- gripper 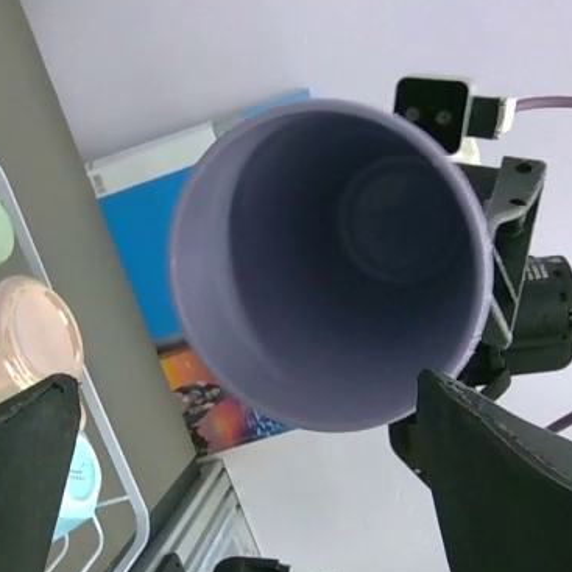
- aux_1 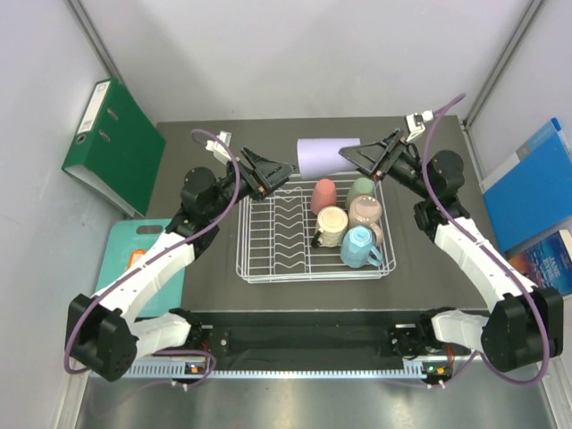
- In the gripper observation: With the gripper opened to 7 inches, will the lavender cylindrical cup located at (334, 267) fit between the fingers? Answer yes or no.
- yes
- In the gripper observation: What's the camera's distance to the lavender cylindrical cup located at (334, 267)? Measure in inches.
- Roughly 9.5 inches from the viewpoint.
